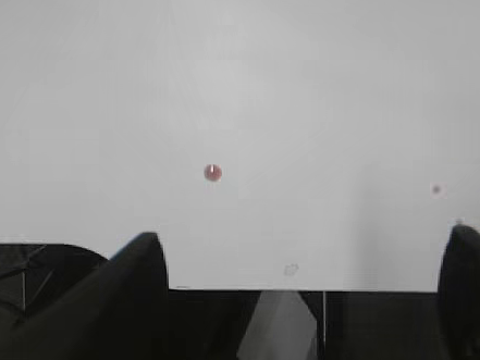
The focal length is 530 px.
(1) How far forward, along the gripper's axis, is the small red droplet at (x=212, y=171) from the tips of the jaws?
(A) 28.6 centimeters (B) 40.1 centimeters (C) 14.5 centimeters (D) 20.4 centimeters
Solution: C
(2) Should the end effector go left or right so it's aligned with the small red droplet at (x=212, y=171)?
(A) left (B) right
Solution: A
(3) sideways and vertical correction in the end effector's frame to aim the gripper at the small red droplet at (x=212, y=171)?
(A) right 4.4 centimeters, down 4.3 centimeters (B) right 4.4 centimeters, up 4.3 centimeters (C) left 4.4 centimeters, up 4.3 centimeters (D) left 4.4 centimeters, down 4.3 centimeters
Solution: D
